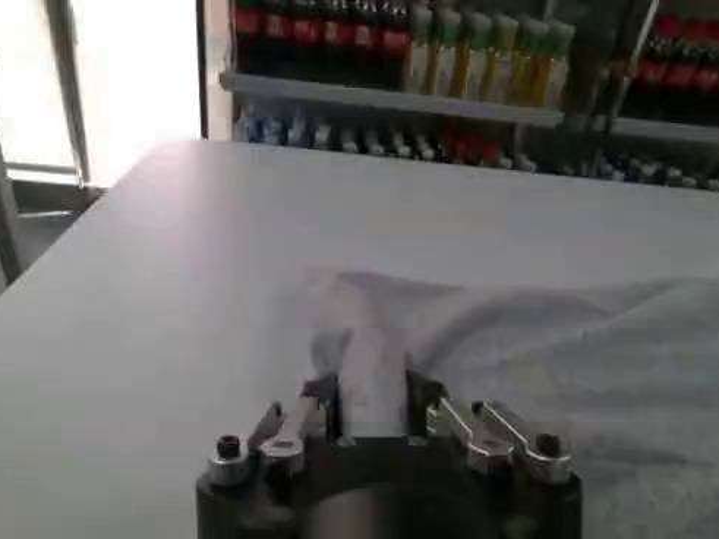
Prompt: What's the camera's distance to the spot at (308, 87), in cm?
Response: Looks like 118.6 centimeters.

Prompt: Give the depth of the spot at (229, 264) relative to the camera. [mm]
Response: I'd say 320 millimeters.

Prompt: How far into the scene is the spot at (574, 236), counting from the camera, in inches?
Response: 17.1 inches or so.

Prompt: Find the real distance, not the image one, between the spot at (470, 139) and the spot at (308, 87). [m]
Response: They're about 0.483 meters apart.

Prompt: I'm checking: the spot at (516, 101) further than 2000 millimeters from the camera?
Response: No.

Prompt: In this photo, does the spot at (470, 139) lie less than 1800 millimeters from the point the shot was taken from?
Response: Yes.

